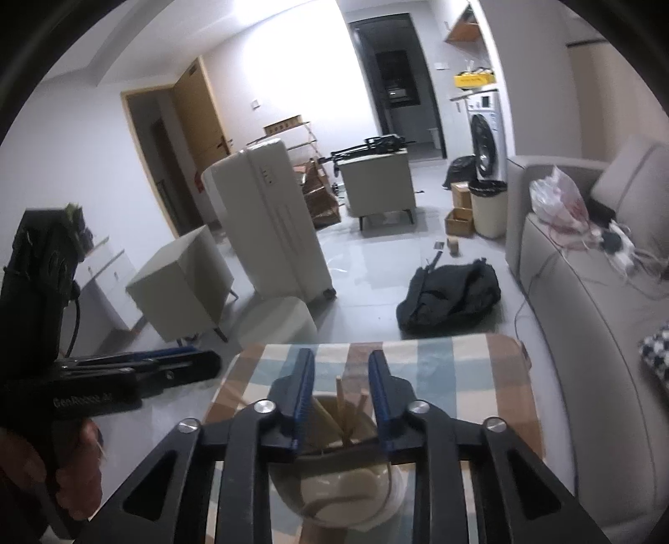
please estimate depth for the point at <298, 84>
In feet, please.
=> 6.4
I want to know how far the point at <199, 242> is from the camera. In feet, please.
=> 3.5
What distance is the point at <262, 97> from the camera at (feet)?
=> 6.8
Measure the point at <415, 427> to the point at <363, 73>, straight line. In feet, please.
=> 9.1
How far is the point at <430, 210> from me, looking through this camera (feet)?
=> 5.6
Please determine how far apart the point at <298, 84> and the point at <199, 242> are. In feet, please.
=> 6.8
